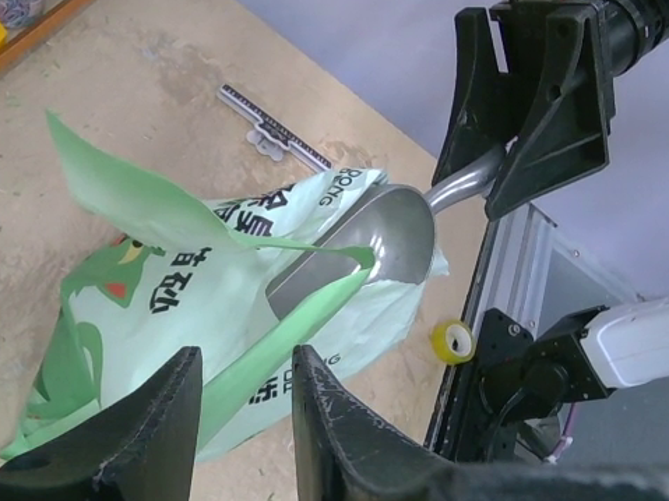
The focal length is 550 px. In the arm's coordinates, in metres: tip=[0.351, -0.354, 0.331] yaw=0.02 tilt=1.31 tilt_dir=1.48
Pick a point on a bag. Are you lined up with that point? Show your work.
Bag: pixel (183, 278)
Going straight down, the gripper lands at: (211, 381)
Error right in the picture ~ 0.012 m, ignoring height (the point only appears left of the landing spot because of the viewpoint)
Error up in the picture ~ 0.077 m
Picture right, in the arm's axes = (cos(yaw), sin(yaw)) = (cos(0.02), sin(0.02)) = (1.000, 0.020)
Picture up, in the arm's axes = (-sin(yaw), cos(yaw)) = (-0.020, 1.000)
Move = error right * picture right + error up * picture up = 0.012 * (1.000, 0.020) + 0.077 * (-0.020, 1.000) = (0.010, 0.077) m
New position = tip + move = (0.351, -0.354) + (0.010, 0.077) = (0.361, -0.277) m
Distance to move = sqrt(0.010**2 + 0.077**2) = 0.078 m
Lined up (within 0.02 m)? 0.078 >= 0.02, so no
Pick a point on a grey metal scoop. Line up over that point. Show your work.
Grey metal scoop: pixel (391, 218)
Going straight down, the gripper lands at: (211, 381)
Error right in the picture ~ 0.110 m
Error up in the picture ~ 0.110 m
Picture right, in the arm's axes = (cos(yaw), sin(yaw)) = (cos(0.02), sin(0.02)) = (1.000, 0.020)
Picture up, in the arm's axes = (-sin(yaw), cos(yaw)) = (-0.020, 1.000)
Move = error right * picture right + error up * picture up = 0.110 * (1.000, 0.020) + 0.110 * (-0.020, 1.000) = (0.108, 0.112) m
New position = tip + move = (0.351, -0.354) + (0.108, 0.112) = (0.459, -0.242) m
Distance to move = sqrt(0.108**2 + 0.112**2) = 0.156 m
Lined up before the move (within 0.02 m)? 0.156 >= 0.02, so no
